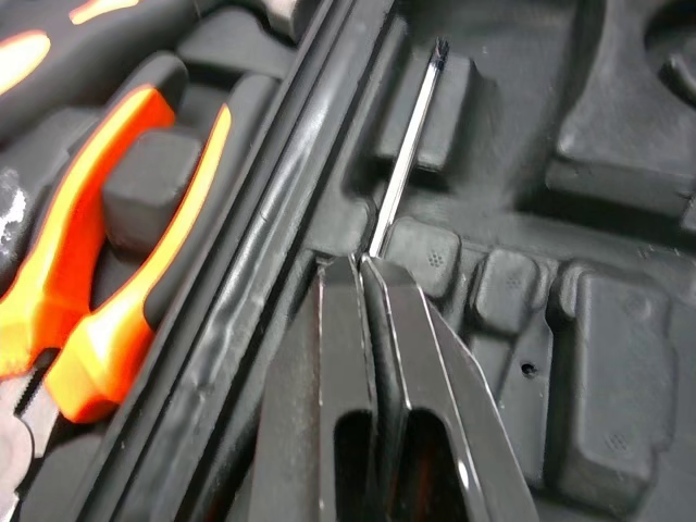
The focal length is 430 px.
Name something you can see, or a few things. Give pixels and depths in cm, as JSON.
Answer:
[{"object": "screwdriver shaft", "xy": [405, 163], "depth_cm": 12.0}]

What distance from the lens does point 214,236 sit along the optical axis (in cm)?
10.2

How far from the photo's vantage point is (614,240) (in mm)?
110

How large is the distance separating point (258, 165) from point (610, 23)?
11.3 cm

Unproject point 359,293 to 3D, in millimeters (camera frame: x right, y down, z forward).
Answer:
(2, 6, 75)

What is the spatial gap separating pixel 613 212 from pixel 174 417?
4.51 inches

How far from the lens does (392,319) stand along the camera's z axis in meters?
0.07

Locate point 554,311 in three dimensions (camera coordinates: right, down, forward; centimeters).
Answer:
(4.7, 1.2, 9.8)

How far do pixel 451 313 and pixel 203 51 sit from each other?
125mm

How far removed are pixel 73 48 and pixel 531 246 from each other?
156 mm

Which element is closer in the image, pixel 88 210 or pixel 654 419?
pixel 654 419

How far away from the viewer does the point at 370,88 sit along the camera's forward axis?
125mm

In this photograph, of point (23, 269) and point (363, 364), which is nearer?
point (363, 364)

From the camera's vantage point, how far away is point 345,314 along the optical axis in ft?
0.23

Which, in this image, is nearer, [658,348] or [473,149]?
[658,348]

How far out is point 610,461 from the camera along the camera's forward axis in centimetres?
7.9

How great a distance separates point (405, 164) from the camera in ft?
0.39

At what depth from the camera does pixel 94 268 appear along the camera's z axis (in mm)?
117
